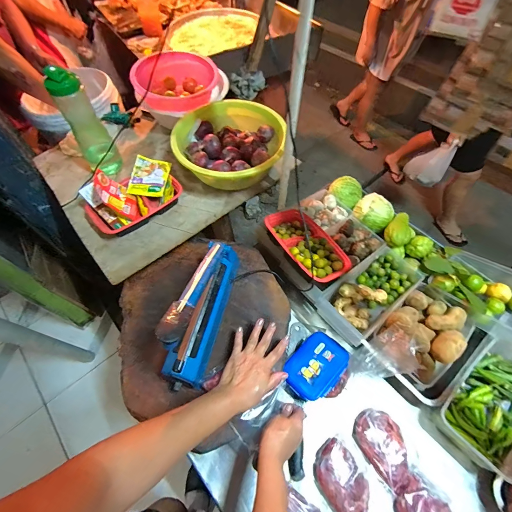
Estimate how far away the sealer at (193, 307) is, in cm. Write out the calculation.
Edges: (218, 241), (174, 383)
Actual size ≈ 28.6 cm
Apparent size = √((218 − 174)² + (383 − 241)²) = 149 px
Focal length ≈ 290 px
Distance from the camera = focal length × actual size / apparent size = 290 × 28.6 / 149 = 55.7 cm
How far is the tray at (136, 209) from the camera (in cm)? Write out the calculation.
Edges: (85, 211), (170, 169)
Actual size ≈ 24.0 cm
Apparent size = √((170 − 85)² + (211 − 169)²) = 95 px
Distance from the camera = focal length × actual size / apparent size = 290 × 24.0 / 95 = 73.3 cm
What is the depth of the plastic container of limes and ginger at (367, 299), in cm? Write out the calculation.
Edges: (333, 330), (403, 260)
Actual size ≈ 25.1 cm
Apparent size = √((403 − 333)² + (330 − 260)²) = 99 px
Distance from the camera = focal length × actual size / apparent size = 290 × 25.1 / 99 = 73.5 cm
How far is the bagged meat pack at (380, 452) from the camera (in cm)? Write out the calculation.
Edges: (357, 415), (407, 481)
Actual size ≈ 17.1 cm
Apparent size = √((407 − 357)² + (481 − 415)²) = 83 px
Distance from the camera = focal length × actual size / apparent size = 290 × 17.1 / 83 = 59.7 cm
